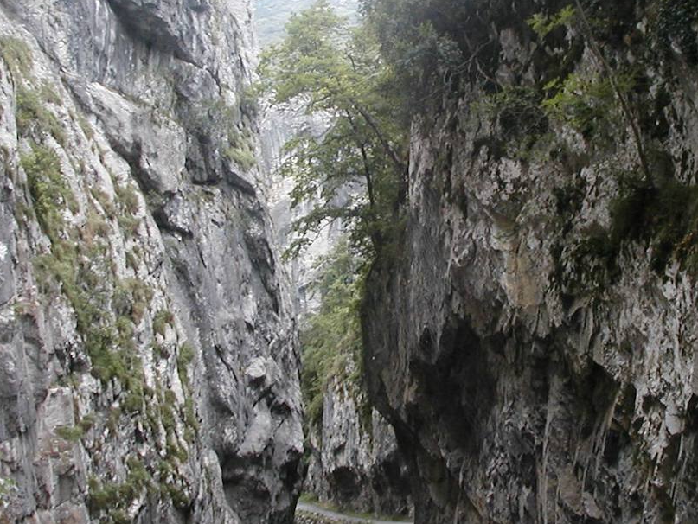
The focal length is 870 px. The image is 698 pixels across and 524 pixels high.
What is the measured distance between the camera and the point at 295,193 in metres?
31.5

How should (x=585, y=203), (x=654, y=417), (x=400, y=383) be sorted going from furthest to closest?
(x=400, y=383) > (x=585, y=203) > (x=654, y=417)

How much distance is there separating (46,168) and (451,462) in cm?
1571

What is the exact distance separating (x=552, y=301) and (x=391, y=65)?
10019 mm

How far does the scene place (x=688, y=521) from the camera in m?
14.7

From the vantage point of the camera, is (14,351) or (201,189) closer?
(14,351)

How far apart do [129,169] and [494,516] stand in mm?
15273

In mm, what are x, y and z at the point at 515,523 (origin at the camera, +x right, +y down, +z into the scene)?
(4432, 6936, 23439)

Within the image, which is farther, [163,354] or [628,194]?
[163,354]

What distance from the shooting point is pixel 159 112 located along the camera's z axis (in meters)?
31.1

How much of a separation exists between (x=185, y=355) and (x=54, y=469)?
976 centimetres

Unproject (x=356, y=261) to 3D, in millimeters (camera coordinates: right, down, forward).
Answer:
(533, -54, 56308)

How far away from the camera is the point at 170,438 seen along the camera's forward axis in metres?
22.4

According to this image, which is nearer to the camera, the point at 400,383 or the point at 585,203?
the point at 585,203

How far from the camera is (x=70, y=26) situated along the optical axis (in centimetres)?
2805

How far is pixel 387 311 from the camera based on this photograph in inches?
1247

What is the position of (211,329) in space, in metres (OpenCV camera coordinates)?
(-4.80, 2.33, 31.33)

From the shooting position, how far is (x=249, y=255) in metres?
35.7

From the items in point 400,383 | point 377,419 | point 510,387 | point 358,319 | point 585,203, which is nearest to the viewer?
point 585,203

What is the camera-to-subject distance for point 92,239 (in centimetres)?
2211

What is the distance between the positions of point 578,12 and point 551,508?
37.3 feet

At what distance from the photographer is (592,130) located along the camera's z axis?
18425 mm

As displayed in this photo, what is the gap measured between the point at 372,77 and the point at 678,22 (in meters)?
15.9
